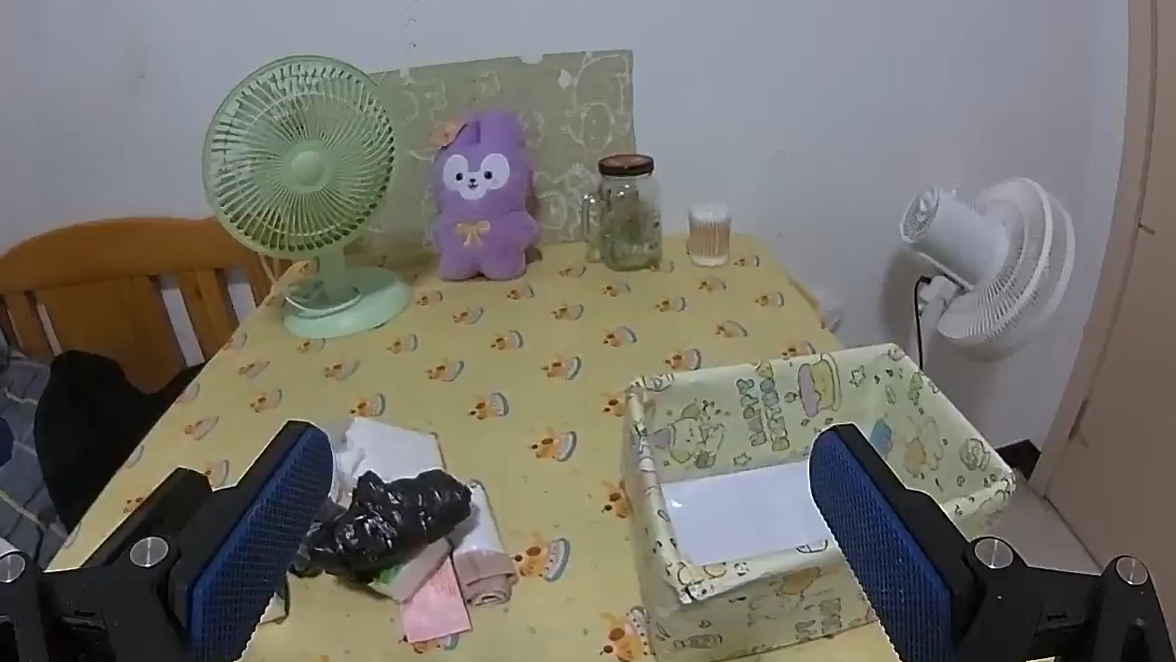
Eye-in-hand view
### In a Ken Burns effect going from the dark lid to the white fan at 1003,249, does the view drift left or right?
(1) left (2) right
2

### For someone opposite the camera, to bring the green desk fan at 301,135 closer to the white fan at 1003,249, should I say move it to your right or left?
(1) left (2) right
1

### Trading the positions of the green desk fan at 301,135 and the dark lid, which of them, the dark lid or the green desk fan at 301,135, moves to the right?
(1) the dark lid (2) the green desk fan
2

